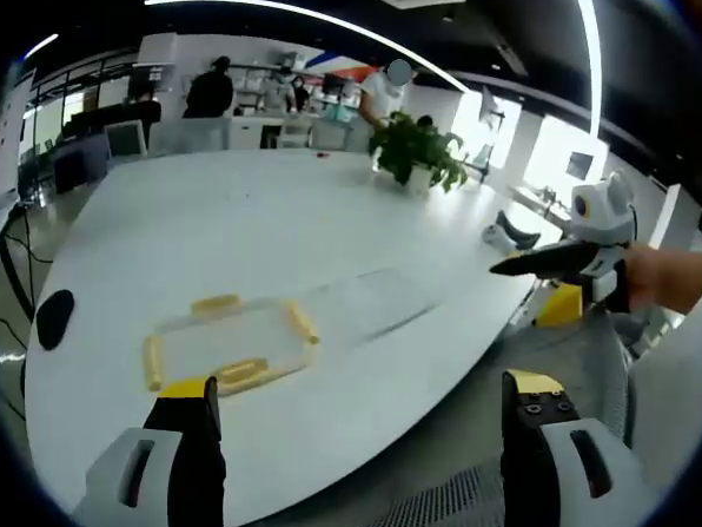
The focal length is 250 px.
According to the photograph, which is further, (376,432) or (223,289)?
(223,289)

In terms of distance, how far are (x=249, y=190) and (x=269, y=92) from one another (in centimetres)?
401.3

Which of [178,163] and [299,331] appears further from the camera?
[178,163]

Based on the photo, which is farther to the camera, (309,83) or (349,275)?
(309,83)

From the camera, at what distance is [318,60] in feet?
13.207

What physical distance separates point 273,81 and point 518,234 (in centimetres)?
458.5

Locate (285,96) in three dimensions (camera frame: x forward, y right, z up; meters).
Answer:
(3.435, -1.133, 2.808)

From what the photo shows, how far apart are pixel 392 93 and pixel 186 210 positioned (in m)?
1.537

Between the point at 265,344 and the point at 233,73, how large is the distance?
5.147 meters

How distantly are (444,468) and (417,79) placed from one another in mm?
7114

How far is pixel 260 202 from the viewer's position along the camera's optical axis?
56.3cm

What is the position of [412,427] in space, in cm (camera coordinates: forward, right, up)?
(21.6, 6.3, -17.2)

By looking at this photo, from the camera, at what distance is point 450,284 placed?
44.4 centimetres

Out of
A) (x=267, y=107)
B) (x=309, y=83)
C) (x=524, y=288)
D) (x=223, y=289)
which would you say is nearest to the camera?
(x=223, y=289)

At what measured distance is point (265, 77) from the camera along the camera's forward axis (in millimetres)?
3621

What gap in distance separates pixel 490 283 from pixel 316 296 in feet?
1.231

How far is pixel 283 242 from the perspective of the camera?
439 millimetres

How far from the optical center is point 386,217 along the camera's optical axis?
63.9 cm

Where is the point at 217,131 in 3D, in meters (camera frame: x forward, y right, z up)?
(0.999, -0.679, 0.657)

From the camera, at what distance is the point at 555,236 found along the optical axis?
1.113 metres

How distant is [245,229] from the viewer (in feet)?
1.468

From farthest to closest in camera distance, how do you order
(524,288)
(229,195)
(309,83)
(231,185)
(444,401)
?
1. (309,83)
2. (231,185)
3. (229,195)
4. (524,288)
5. (444,401)

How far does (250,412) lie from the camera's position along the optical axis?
192 mm
